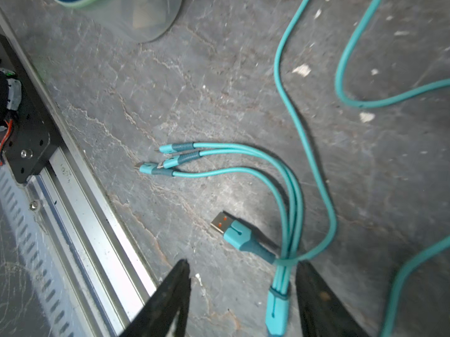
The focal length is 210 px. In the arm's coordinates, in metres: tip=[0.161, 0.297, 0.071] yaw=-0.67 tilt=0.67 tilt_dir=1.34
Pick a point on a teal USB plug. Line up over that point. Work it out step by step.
Teal USB plug: at (237, 232)
Going straight down, the gripper lands at: (273, 237)
Gap right in the picture ≈ -0.023 m
Gap up in the picture ≈ 0.003 m
Picture right, in the arm's axes = (cos(yaw), sin(yaw)) = (cos(-0.67), sin(-0.67)) = (0.784, -0.621)
Picture up, in the arm's axes = (-sin(yaw), cos(yaw)) = (0.621, 0.784)
Move = gap right × picture right + gap up × picture up = -0.023 × (0.784, -0.621) + 0.003 × (0.621, 0.784) = (-0.016, 0.017) m
New position = tip + move = (0.161, 0.297) + (-0.016, 0.017) = (0.145, 0.314) m
Length of the move = √((-0.016)² + 0.017²) = 0.023 m
Already lined up (within 0.02 m)? 0.023 ≥ 0.02, so no
